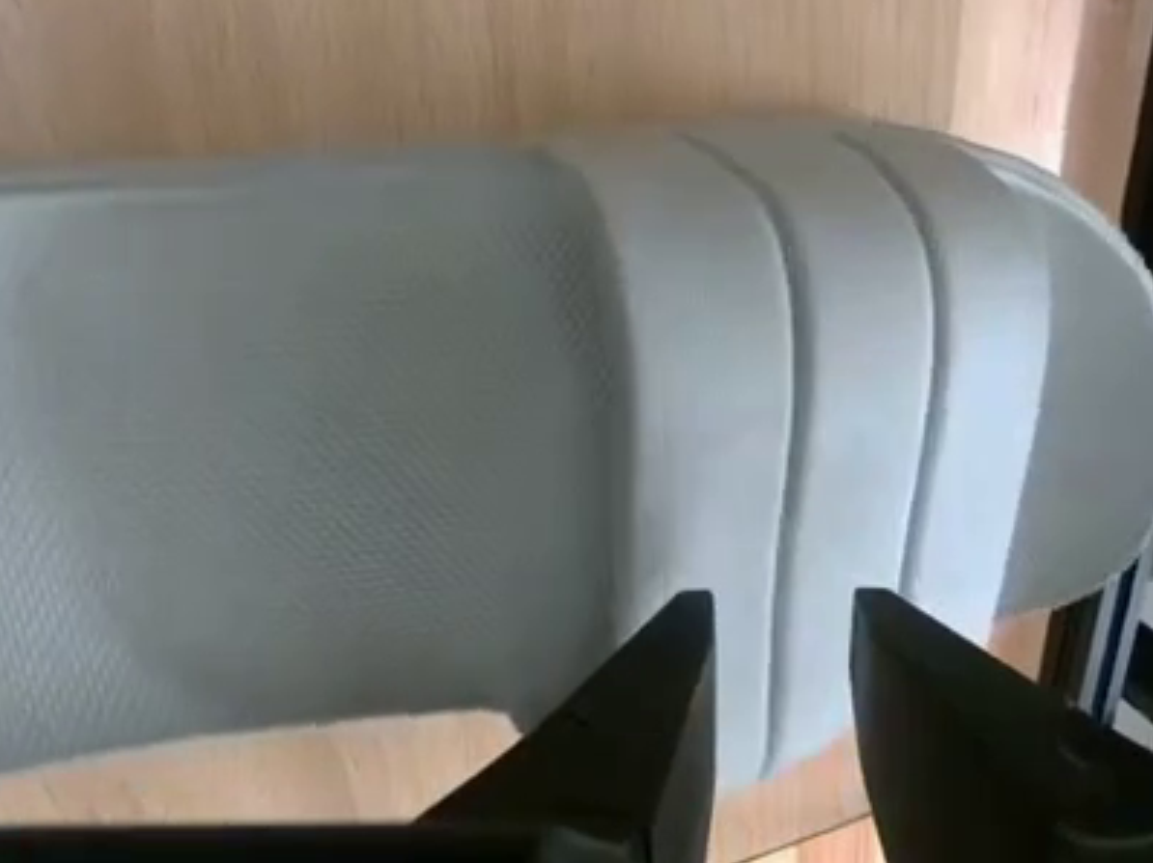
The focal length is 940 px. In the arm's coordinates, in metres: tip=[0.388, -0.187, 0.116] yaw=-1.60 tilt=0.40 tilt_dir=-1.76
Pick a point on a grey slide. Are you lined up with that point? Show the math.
Grey slide: at (340, 441)
Spot straight below the gripper: (726, 553)
Gap right in the picture: about -0.045 m
Gap up in the picture: about 0.013 m
Picture right, in the arm's axes = (cos(yaw), sin(yaw)) = (cos(-1.60), sin(-1.60)) = (-0.029, -1.000)
Picture up, in the arm's axes = (-sin(yaw), cos(yaw)) = (1.000, -0.029)
Move = gap right * picture right + gap up * picture up = -0.045 * (-0.029, -1.000) + 0.013 * (1.000, -0.029) = (0.014, 0.045) m
New position = tip + move = (0.388, -0.187) + (0.014, 0.045) = (0.402, -0.142) m
Distance to move = sqrt(0.014^2 + 0.045^2) = 0.047 m
Lined up (within 0.02 m)? 0.047 >= 0.02, so no
